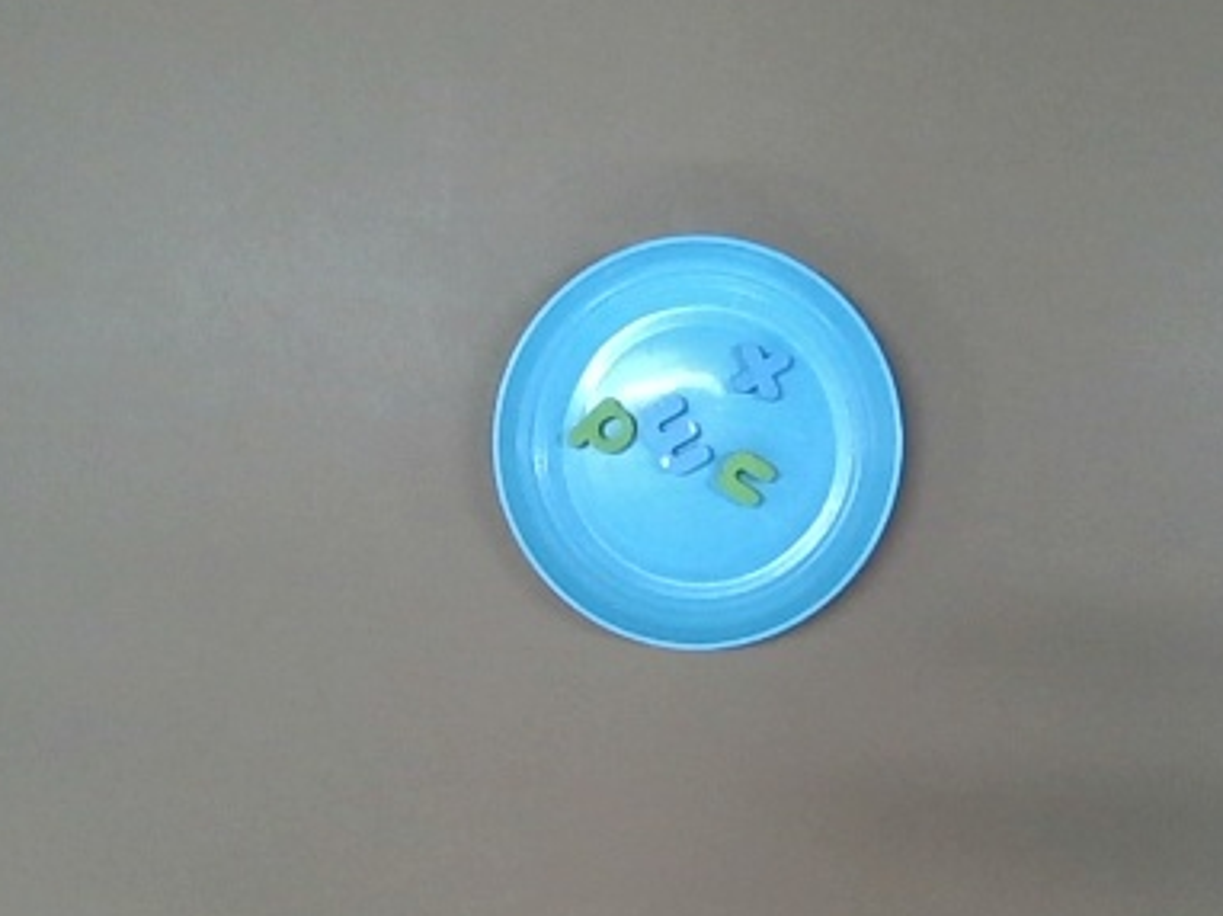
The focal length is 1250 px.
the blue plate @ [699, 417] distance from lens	24.2 inches
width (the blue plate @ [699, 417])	7.8 inches
